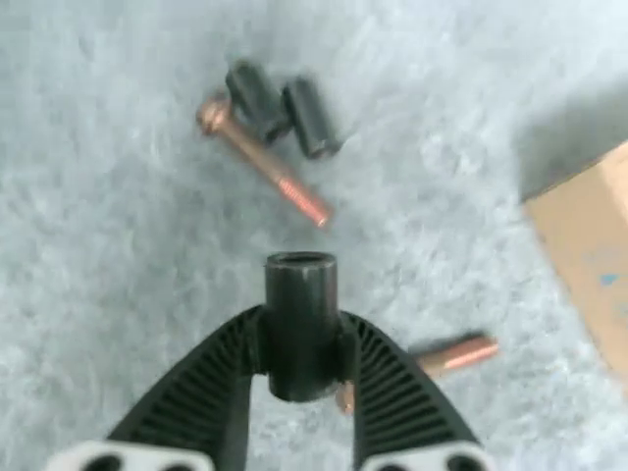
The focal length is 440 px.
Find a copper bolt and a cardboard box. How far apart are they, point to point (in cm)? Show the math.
Copper bolt: pixel (214, 117), depth ~ 20.3 cm
Cardboard box: pixel (581, 215), depth ~ 19.8 cm
Offset in the image plane ~ 17.1 cm
Depth offset = 20.3 - 19.8 = 0.5 cm
Straight-line distance = sqrt(offset in the image plane**2 + depth offset**2) = sqrt(17.1**2 + 0.5**2) = 17.1 cm
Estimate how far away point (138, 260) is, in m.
0.181
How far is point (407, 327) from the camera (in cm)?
19.6
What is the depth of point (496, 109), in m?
0.237
